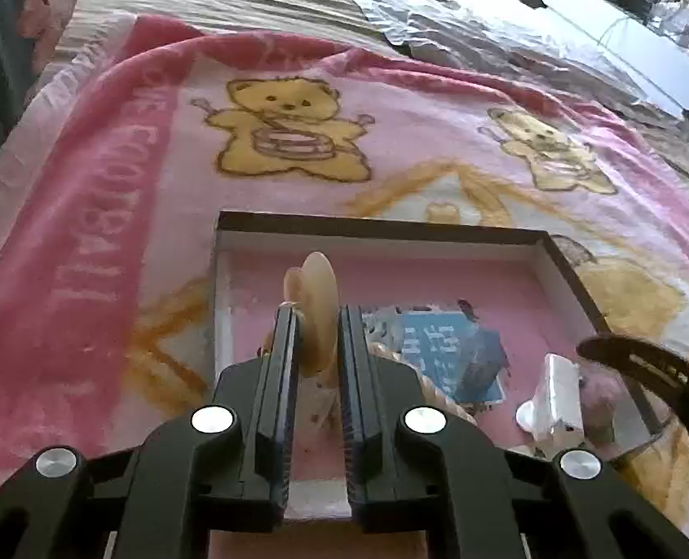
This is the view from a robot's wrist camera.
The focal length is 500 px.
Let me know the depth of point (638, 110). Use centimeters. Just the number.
94.1
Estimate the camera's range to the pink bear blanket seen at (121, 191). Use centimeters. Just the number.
39.5
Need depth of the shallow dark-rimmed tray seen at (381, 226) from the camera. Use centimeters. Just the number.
40.3
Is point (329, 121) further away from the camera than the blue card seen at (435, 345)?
yes
